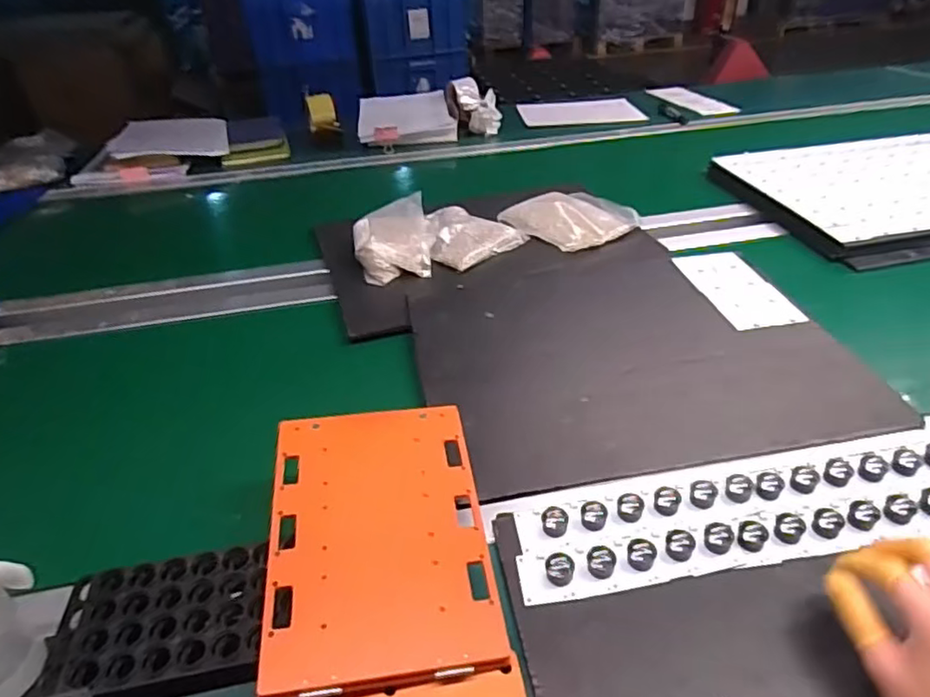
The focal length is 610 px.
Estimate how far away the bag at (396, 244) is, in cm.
90.8
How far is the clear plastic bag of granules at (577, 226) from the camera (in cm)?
97.6
